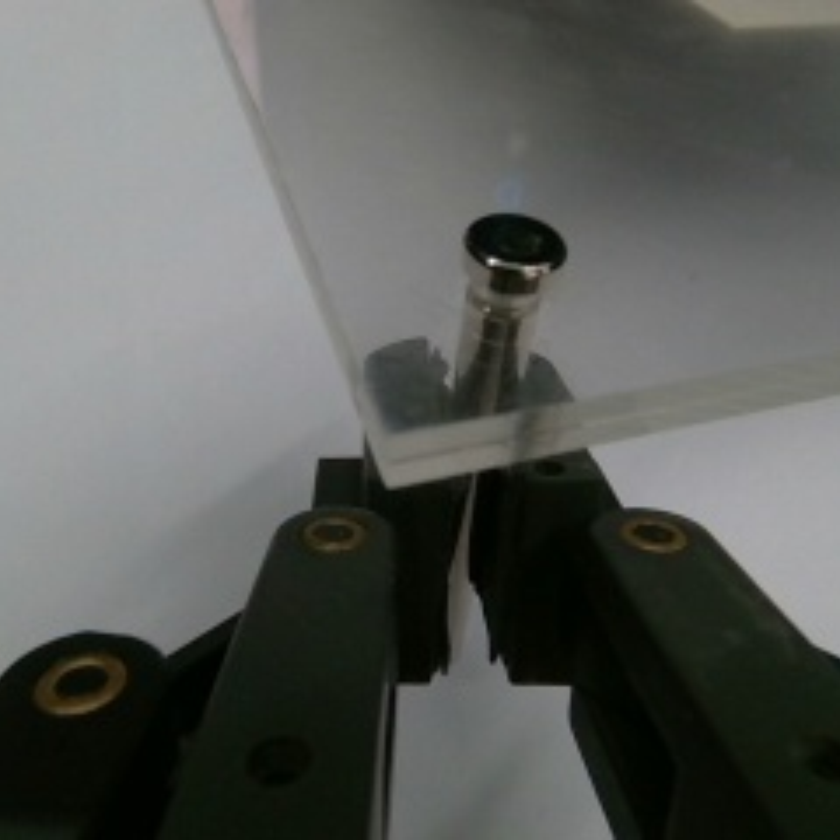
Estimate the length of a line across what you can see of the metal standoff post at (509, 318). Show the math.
True size ≈ 2.2 cm
Edge pixels: (502, 411), (518, 215)
Size in pixels = √((518 - 502)² + (411 - 215)²) = 197 px
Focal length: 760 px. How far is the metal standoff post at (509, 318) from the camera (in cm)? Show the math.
Distance from the camera = focal length × true size / size in pixels = 760 × 2.2 / 197 = 8.5 cm
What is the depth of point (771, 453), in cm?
14.1
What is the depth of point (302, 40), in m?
0.190
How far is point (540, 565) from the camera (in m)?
0.078
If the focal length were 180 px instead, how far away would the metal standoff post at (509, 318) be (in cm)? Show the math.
Distance from the camera = focal length × true size / size in pixels = 180 × 2.2 / 197 = 2.0 cm
